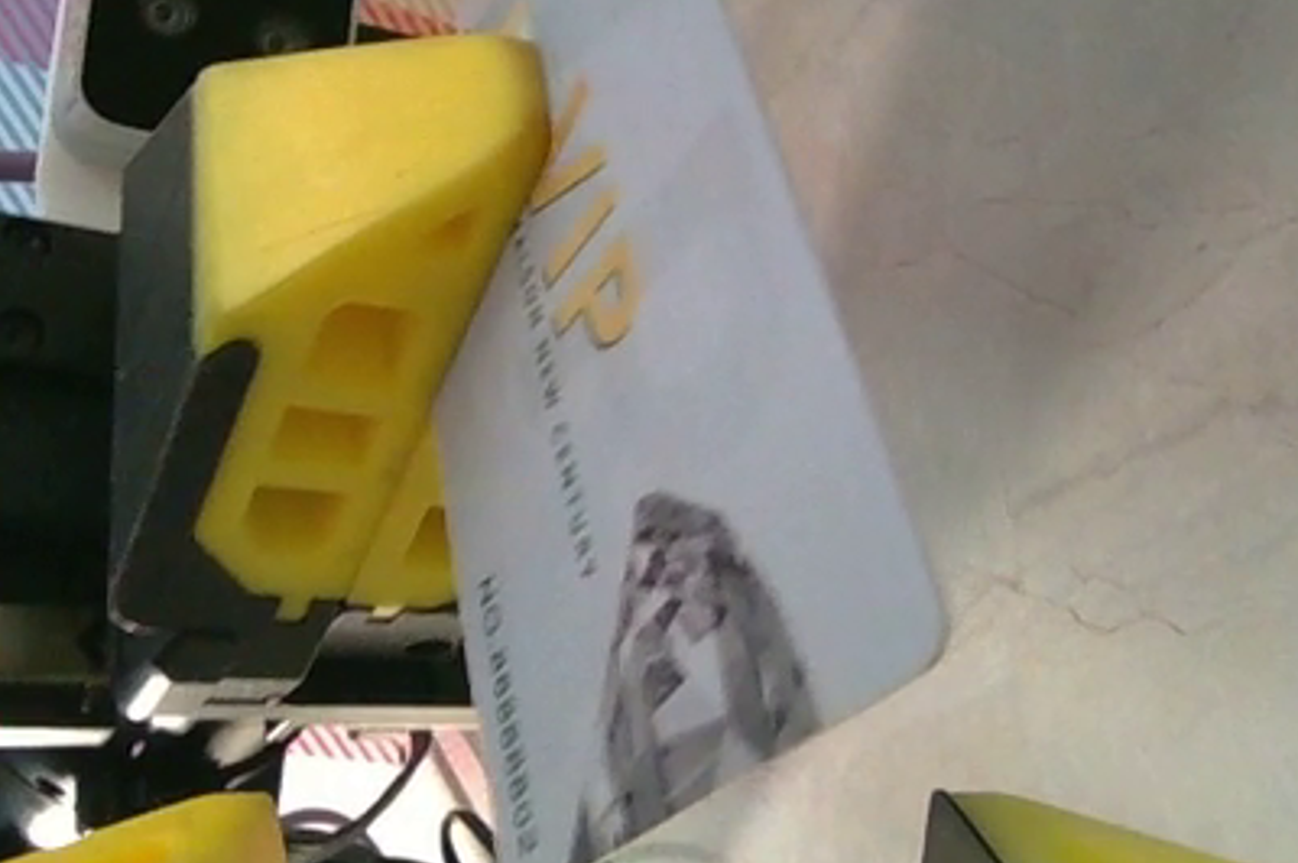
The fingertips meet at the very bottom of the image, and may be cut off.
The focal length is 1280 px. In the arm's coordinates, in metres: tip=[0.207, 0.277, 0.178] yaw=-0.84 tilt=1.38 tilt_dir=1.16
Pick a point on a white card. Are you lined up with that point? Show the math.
White card: pixel (689, 559)
Going straight down, the gripper lands at: (617, 860)
Offset right in the image ≈ 0.015 m
Offset up in the image ≈ 0.018 m
Image right, in the arm's axes = (cos(yaw), sin(yaw)) = (cos(-0.84), sin(-0.84)) = (0.667, -0.745)
Image up, in the arm's axes = (-sin(yaw), cos(yaw)) = (0.745, 0.667)
Move = offset right * image right + offset up * image up = 0.015 * (0.667, -0.745) + 0.018 * (0.745, 0.667) = (0.023, 0.001) m
Goal = tip + move = (0.207, 0.277) + (0.023, 0.001) = (0.230, 0.278) m
Distance to move = sqrt(0.023^2 + 0.001^2) = 0.023 m
Lined up (within 0.02 m)? 0.023 >= 0.02, so no
